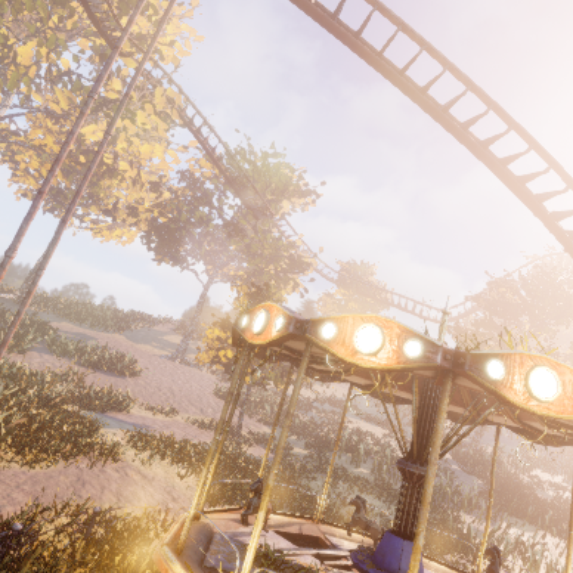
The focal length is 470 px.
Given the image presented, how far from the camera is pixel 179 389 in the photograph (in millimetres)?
29835

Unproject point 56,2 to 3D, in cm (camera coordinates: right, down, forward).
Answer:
(-1605, -2004, 3220)

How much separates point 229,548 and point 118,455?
6312 millimetres

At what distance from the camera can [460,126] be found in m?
14.9

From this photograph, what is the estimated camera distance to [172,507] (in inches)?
451

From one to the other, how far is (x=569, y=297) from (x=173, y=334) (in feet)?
119

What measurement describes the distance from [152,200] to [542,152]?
37426 mm

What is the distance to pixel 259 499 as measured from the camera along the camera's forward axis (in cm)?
981

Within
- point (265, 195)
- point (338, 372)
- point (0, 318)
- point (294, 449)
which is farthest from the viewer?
point (265, 195)

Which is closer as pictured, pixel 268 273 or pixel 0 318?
pixel 0 318

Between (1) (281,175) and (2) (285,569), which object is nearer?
(2) (285,569)

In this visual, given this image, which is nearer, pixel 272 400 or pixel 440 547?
pixel 440 547

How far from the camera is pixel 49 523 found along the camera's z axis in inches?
390

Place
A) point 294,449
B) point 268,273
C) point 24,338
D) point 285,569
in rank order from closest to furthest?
point 285,569 < point 294,449 < point 24,338 < point 268,273

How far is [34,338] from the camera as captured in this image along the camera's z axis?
28860 mm

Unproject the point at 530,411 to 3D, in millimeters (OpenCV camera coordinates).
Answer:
(2759, 1377, 5330)

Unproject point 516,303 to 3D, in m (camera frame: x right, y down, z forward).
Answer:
(18.78, 1.25, 37.78)

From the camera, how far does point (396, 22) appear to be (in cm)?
1308

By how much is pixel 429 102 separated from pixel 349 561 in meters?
12.5

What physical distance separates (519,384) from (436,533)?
1593cm

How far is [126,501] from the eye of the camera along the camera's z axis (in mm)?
11653

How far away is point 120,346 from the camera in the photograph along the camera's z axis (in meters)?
38.4

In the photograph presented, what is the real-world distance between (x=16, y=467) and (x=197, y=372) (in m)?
26.2
